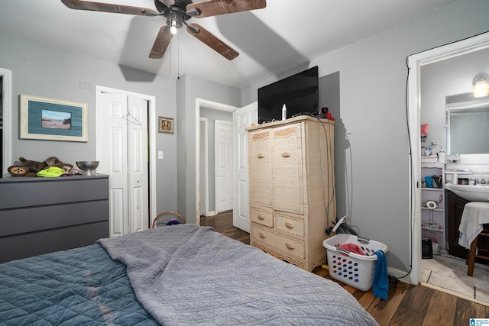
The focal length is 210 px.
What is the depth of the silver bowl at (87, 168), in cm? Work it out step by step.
Edges: (76, 164), (99, 164)
Actual size ≈ 25.9 cm
Size in the image = 99 - 76 = 23 px
Distance = focal length · actual size / size in the image = 210 · 25.9 / 23 = 236.5 cm
